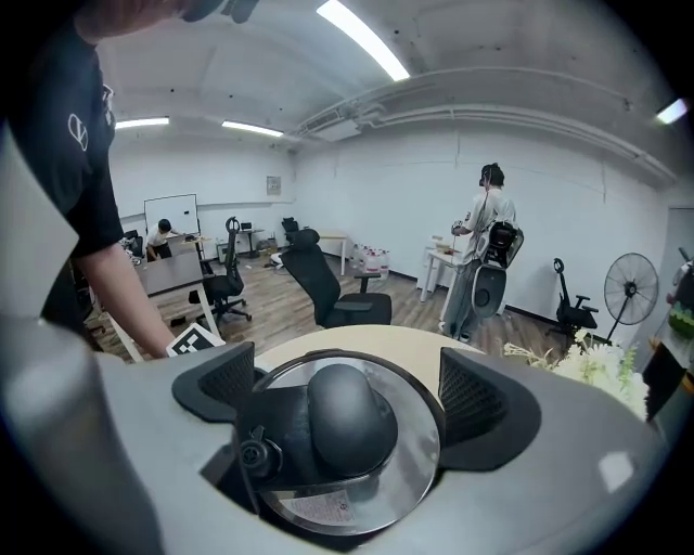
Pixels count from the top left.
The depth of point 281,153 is 4.1 metres.
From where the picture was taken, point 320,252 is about 1.5 metres away.
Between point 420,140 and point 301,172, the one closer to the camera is point 420,140.
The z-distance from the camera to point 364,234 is 3.5 metres.
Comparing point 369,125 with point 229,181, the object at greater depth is point 229,181.
